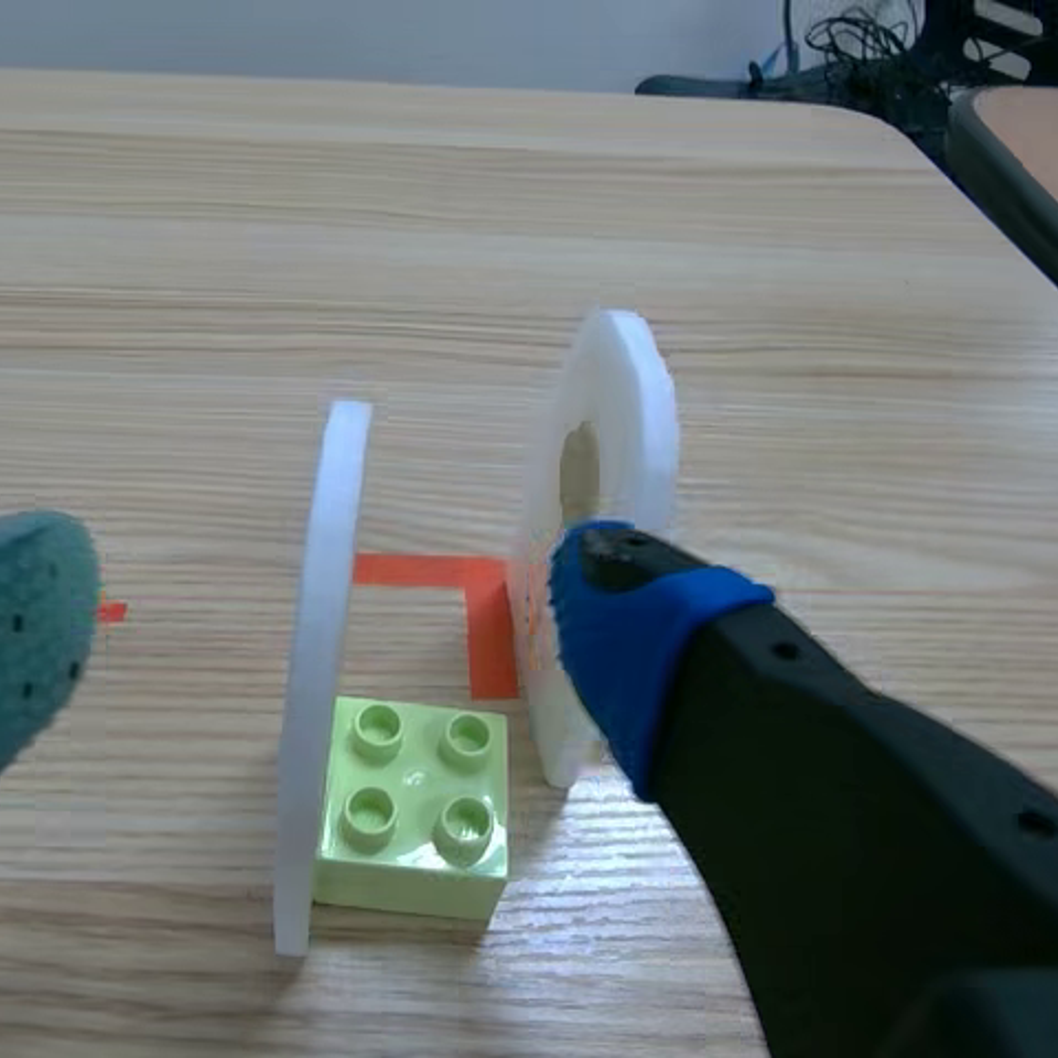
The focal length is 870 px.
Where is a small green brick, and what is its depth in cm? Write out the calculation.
Location: (415, 787)
Endpoints: (406, 910), (430, 707)
Span in pixels = √((430 - 406)² + (910 - 707)²) = 204 px
Physical span ≈ 3.6 cm
Depth = focal length × physical span / span in pixels = 870 × 3.6 / 204 = 15.4 cm
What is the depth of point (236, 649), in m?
0.196
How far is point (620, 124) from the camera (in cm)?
41.7
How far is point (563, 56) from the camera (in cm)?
134.1
